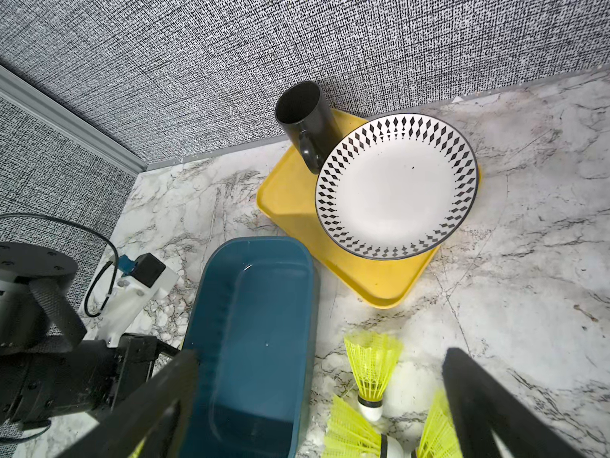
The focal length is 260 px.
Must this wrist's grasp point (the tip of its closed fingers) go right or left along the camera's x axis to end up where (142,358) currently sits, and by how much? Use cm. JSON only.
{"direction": "left", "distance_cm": 15.9}

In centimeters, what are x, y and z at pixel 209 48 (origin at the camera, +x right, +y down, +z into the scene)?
(-16.2, -28.6, 43.6)

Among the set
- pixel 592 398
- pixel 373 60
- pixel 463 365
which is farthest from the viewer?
pixel 373 60

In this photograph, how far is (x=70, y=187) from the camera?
0.668m

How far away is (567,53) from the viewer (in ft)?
1.039

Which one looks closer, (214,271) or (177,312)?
(214,271)

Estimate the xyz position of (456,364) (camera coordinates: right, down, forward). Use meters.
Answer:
(0.053, 0.044, 0.087)

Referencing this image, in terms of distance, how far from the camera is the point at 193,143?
2.178ft

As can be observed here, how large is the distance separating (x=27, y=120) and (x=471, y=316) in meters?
0.925

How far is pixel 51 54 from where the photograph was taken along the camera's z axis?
0.514m

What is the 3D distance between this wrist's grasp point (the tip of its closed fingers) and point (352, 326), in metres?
0.246

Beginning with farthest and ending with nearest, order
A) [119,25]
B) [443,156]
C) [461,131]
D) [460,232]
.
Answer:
[119,25], [461,131], [443,156], [460,232]

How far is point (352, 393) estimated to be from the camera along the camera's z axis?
299 mm

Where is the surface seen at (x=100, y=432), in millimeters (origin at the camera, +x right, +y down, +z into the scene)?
(-50, 47, 67)

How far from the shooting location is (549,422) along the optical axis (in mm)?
218

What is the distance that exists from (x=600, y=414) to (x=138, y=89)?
812mm

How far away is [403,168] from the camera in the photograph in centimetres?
36.1

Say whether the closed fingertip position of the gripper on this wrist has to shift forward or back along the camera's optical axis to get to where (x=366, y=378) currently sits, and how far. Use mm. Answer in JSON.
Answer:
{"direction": "forward", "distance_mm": 164}

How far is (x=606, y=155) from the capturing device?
0.267m

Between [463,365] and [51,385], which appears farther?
[51,385]

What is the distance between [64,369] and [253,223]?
0.297 meters

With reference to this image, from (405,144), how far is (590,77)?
0.768 feet

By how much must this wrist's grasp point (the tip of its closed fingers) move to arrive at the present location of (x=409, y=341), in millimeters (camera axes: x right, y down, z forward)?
(115, 72, 195)

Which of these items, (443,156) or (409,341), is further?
(443,156)

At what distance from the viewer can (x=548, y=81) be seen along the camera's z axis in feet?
1.066

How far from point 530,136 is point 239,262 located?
0.434 metres

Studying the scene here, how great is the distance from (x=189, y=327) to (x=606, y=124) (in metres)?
0.559
